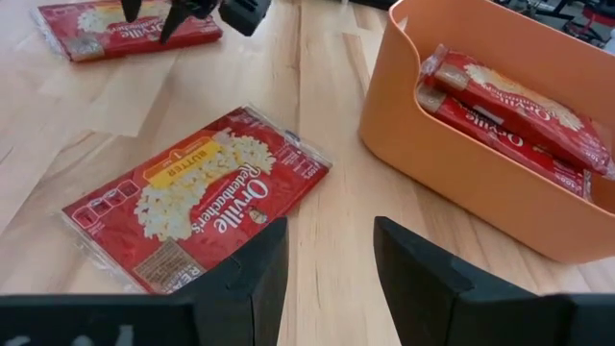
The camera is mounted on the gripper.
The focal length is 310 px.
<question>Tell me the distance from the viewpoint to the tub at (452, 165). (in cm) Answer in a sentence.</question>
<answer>I'd say 25.2cm.</answer>
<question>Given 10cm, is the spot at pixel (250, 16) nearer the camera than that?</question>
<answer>no</answer>
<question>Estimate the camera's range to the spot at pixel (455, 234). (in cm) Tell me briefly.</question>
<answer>Roughly 26.6cm.</answer>
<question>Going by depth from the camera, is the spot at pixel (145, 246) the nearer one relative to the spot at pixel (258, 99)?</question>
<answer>yes</answer>
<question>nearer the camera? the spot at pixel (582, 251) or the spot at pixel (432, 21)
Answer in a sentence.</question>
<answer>The spot at pixel (582, 251) is closer.</answer>
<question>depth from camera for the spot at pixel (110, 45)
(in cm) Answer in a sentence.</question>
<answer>The spot at pixel (110, 45) sits about 30.3cm away.</answer>
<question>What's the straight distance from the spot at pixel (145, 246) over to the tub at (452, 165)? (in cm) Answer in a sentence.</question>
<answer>I'd say 23.3cm.</answer>
